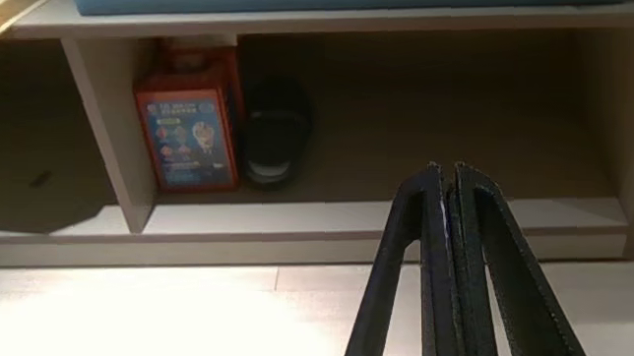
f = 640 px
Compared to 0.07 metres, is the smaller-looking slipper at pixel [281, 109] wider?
yes
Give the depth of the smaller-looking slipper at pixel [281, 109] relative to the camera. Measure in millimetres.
1163
